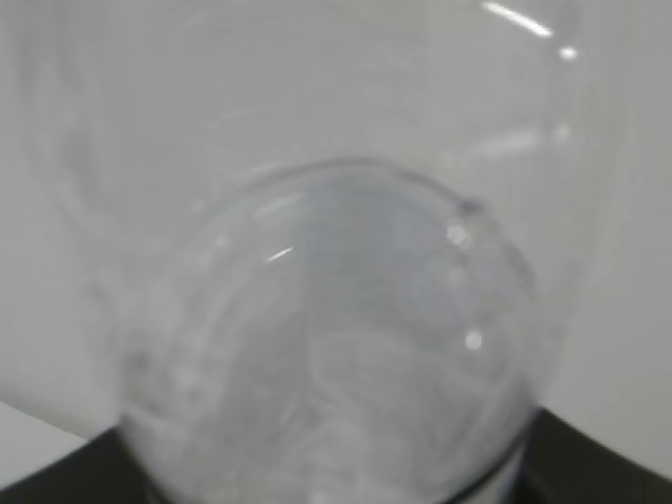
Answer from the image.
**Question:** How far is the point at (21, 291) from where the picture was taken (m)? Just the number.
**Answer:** 0.408

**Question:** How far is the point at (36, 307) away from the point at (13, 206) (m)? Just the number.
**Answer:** 0.081

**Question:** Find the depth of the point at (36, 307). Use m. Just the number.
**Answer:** 0.410

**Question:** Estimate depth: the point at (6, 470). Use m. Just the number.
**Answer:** 0.350

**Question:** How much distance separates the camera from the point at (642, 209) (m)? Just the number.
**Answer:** 0.320

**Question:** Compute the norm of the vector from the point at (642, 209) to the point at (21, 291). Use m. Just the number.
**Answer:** 0.448

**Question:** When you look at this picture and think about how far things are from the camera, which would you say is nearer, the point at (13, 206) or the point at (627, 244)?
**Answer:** point at (627, 244)

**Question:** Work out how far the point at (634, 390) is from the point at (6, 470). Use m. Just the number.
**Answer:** 0.425

